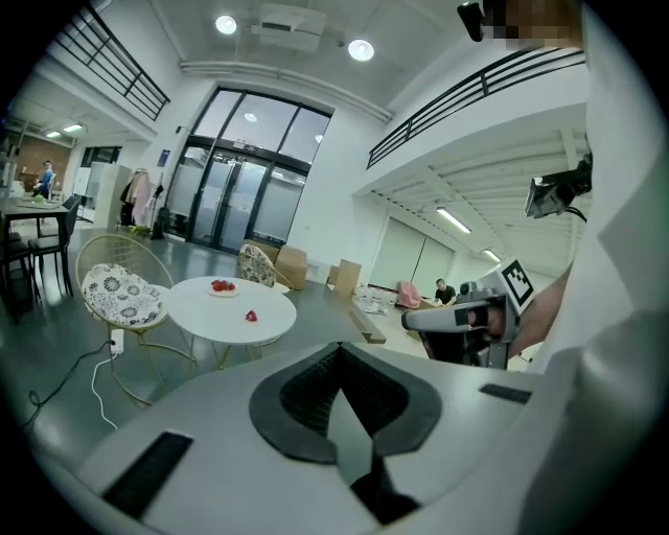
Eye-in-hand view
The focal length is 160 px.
how far pixel (433,236) from pixel (404,221)
Answer in feet. Just the number.
4.4

Please tell me the depth of pixel (206,149) as seen from the camera. Answer in feet. Just the number.
9.4

How far does pixel (319,134) lie from the point of view of this shot, in feet? Just the number.
11.4

I'd like to know which is nearer the camera: pixel (404,221) or pixel (351,130).
pixel (351,130)

Depth reading at pixel (433,236), in feet? Just the number.
15.6

Less than 6 ft from the camera: is that where pixel (375,182) is?
no

Distance, pixel (375,182) to pixel (206,149), in feet? Just the number.
14.4

From this vantage point, how far off is pixel (344,166), in feet? Just the number.
11.9

